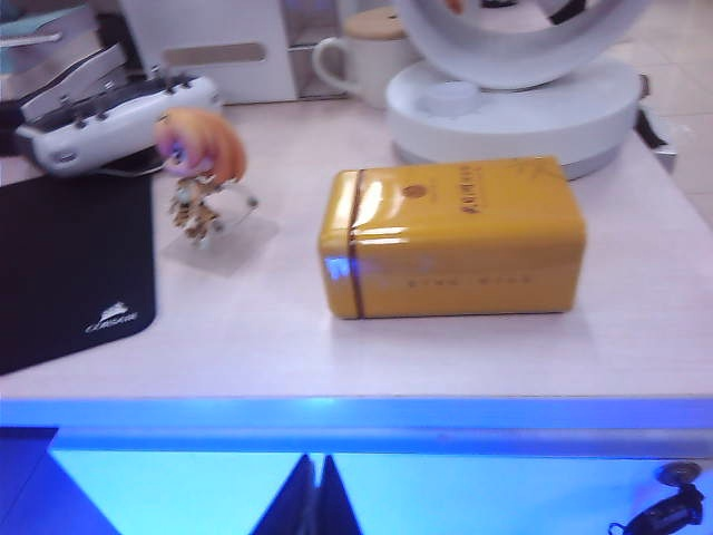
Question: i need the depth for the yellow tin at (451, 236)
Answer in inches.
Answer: Approximately 9.9 inches.

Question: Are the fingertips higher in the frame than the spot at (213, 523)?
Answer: Yes.

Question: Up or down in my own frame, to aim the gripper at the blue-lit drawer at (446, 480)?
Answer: Down.

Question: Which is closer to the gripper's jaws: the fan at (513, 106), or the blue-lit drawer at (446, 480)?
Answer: The blue-lit drawer.

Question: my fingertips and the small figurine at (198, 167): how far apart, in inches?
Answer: Approximately 10.3 inches.

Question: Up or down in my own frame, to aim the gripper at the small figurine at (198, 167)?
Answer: Down.

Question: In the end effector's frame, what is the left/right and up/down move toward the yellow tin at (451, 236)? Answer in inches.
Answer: 2.0 inches right and 1.5 inches down.

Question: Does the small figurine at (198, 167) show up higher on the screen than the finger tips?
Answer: Yes.

